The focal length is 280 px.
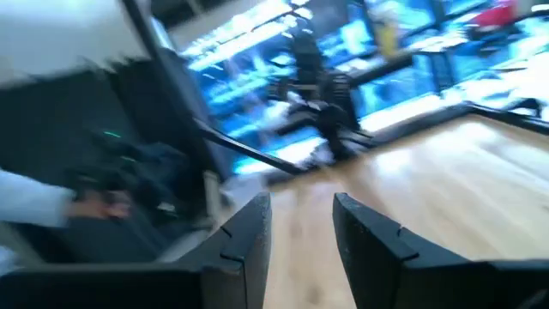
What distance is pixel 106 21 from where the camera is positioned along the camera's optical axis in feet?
3.455

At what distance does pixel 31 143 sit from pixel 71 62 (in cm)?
35.3

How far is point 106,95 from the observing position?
1.005 m

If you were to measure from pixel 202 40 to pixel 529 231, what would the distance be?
2864 millimetres

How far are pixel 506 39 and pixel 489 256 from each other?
3.040 metres

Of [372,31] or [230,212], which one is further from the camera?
[372,31]

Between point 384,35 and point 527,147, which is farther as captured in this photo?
point 384,35

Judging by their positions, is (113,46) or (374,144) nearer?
(374,144)

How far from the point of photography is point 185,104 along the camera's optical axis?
2.987 ft

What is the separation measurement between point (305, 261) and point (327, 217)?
12.8 centimetres

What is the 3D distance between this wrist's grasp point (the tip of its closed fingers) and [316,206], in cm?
55.2

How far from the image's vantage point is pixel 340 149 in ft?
2.712

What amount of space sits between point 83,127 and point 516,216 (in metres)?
1.149

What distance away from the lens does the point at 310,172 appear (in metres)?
0.858

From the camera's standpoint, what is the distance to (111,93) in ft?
3.351

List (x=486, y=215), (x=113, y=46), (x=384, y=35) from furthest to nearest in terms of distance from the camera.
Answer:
(x=384, y=35) → (x=113, y=46) → (x=486, y=215)

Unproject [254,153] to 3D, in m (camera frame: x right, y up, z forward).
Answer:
(-0.089, 0.008, 0.992)

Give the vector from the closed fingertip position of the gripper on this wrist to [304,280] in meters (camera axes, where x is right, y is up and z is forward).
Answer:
(0.030, -0.180, 0.333)

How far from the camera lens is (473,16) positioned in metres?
2.511

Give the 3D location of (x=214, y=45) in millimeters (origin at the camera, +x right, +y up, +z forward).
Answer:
(-639, 1083, 2748)

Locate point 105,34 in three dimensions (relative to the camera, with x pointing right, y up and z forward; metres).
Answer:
(-0.664, 0.461, 1.053)

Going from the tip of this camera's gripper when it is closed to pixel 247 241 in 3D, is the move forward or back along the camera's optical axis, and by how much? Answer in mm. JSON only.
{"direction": "back", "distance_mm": 41}

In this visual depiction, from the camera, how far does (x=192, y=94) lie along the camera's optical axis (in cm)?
102.9

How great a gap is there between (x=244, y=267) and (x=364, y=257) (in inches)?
1.36

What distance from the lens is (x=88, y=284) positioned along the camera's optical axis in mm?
36

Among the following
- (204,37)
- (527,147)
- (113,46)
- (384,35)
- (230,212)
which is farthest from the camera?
(204,37)

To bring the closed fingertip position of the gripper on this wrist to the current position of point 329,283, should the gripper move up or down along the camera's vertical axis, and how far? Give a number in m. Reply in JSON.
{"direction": "down", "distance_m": 0.173}
